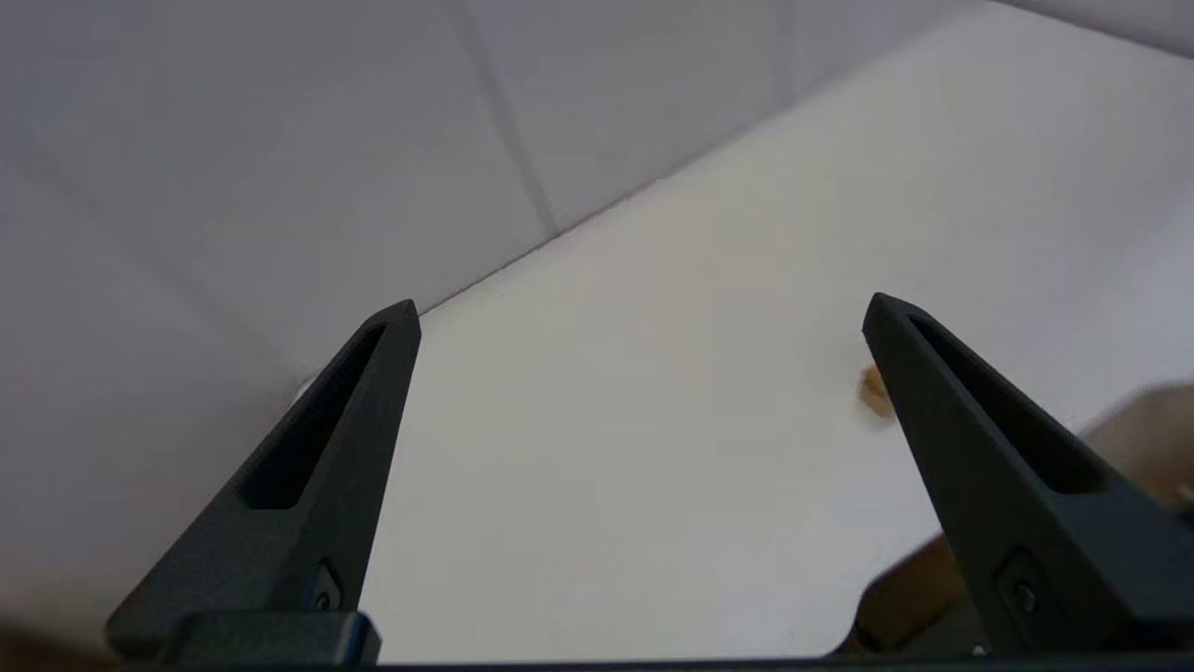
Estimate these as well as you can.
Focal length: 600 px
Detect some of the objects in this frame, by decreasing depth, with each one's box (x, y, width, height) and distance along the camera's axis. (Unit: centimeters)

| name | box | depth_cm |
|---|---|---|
| small brown object | [859, 364, 36, 54] | 56.6 |
| small brown object | [855, 536, 112, 116] | 48.8 |

